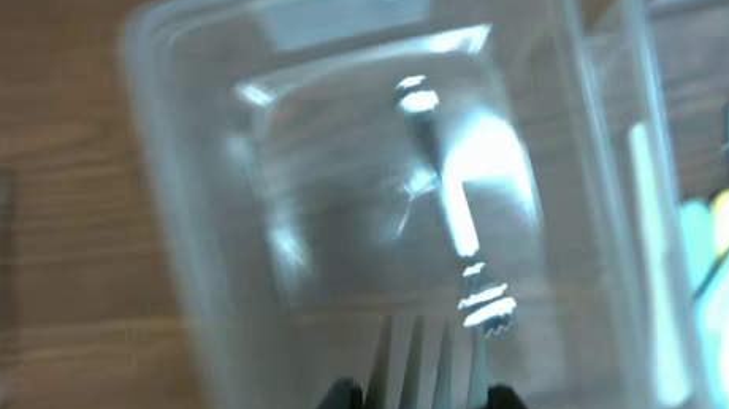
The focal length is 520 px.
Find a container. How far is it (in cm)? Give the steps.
Pixel: (322, 243)
Edges: (183, 301), (618, 199)
Apparent size = sqrt((618 - 183)**2 + (301 - 199)**2) = 447 px
Actual size ~ 27.6 cm
Distance from the camera = focal length * actual size / apparent size = 520 * 27.6 / 447 = 32.1 cm
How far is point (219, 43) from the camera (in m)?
0.24
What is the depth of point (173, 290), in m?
0.32
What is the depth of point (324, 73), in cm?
30.8
